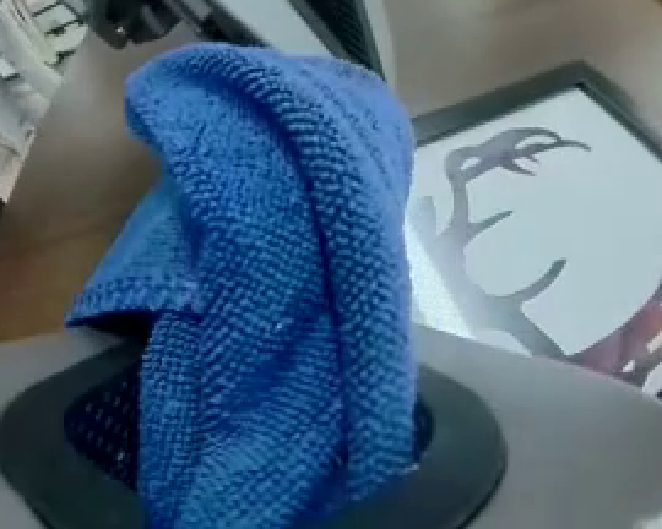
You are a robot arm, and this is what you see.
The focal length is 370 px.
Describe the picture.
A close-up view shows a bunched blue cloth hanging upright in front of a brown surface, with a dark-framed picture of antler-like shapes beside it and grey and black parts around the edges.
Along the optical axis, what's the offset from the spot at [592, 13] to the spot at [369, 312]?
-12.6cm
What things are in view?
A blue textured cloth, a framed picture with an antler-like design, a brown surface, and some grey and black equipment parts are in view.
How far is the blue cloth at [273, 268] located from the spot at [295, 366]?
2.1cm
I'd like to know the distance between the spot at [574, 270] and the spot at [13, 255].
26.4cm
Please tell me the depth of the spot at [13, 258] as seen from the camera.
17.0cm
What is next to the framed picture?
A blue cloth is next to the framed picture, to its left in the view.
